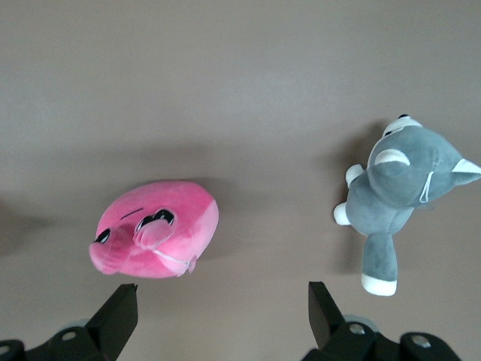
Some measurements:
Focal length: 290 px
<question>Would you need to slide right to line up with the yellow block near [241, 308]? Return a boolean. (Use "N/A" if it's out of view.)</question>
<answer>N/A</answer>
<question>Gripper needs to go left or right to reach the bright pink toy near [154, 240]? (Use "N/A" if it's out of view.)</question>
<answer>left</answer>
